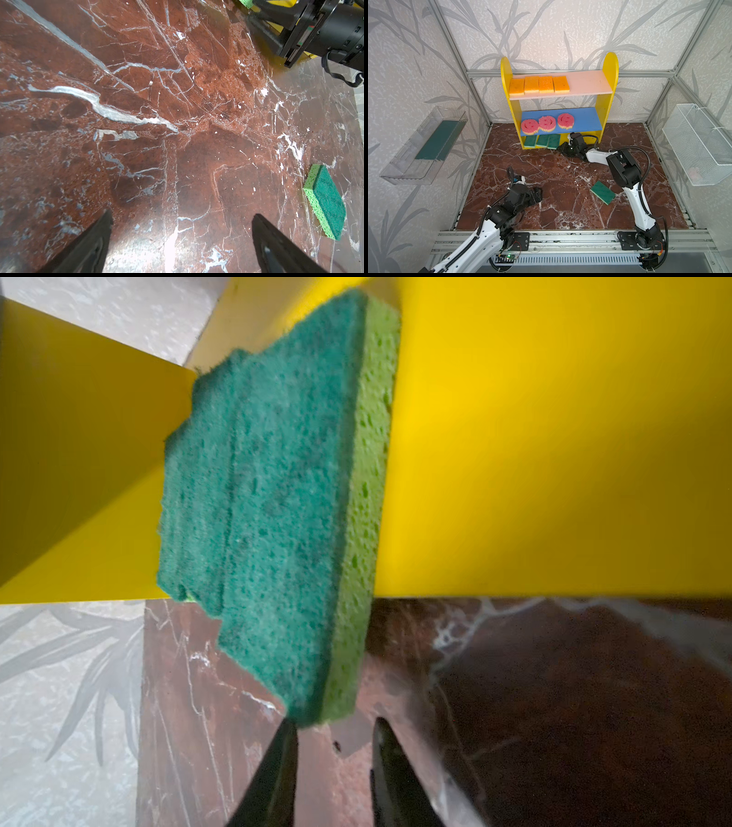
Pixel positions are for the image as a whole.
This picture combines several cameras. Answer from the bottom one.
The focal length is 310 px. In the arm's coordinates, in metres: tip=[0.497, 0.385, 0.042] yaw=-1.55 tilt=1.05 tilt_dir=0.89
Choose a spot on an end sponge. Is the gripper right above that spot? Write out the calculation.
End sponge: pixel (282, 514)
Where the gripper would land: (326, 730)
Offset right in the image ≈ -0.010 m
Offset up in the image ≈ 0.063 m
Image right, in the arm's axes = (cos(yaw), sin(yaw)) = (cos(-1.55), sin(-1.55)) = (0.021, -1.000)
Image up, in the arm's axes = (-sin(yaw), cos(yaw)) = (1.000, 0.021)
Move = offset right * image right + offset up * image up = -0.010 * (0.021, -1.000) + 0.063 * (1.000, 0.021) = (0.063, 0.011) m
Target = tip + move = (0.497, 0.385) + (0.063, 0.011) = (0.560, 0.396) m
Distance to move = sqrt(0.063^2 + 0.011^2) = 0.064 m
Lined up (within 0.02 m)? 0.064 >= 0.02, so no
